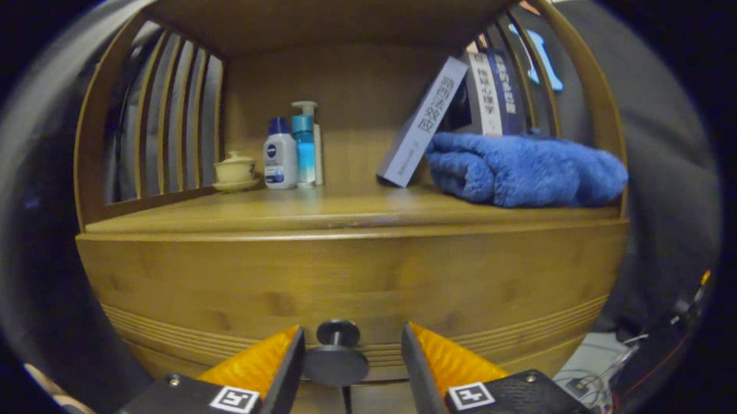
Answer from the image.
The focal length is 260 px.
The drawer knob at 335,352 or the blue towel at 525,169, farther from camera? the blue towel
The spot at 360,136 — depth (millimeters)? 496 millimeters
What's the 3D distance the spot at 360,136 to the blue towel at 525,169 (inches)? 15.3 inches
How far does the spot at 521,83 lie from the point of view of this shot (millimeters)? 287 millimeters
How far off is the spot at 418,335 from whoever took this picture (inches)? 4.7 inches
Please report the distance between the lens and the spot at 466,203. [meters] 0.190 meters
